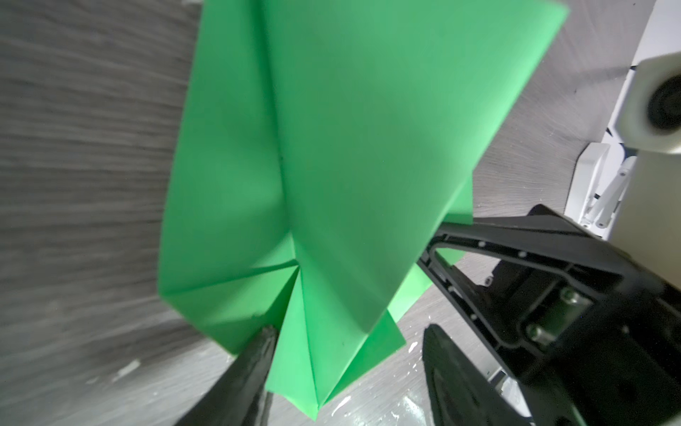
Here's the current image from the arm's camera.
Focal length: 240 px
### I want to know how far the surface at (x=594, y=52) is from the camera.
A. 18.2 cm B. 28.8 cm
B

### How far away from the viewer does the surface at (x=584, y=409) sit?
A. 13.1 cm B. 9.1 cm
B

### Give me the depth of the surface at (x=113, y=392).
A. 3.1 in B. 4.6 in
A

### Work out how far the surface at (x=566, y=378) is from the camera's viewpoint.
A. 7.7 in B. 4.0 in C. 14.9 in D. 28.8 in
B

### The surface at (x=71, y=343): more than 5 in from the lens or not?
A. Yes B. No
B

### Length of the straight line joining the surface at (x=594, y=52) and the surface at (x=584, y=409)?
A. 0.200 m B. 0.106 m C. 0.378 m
C

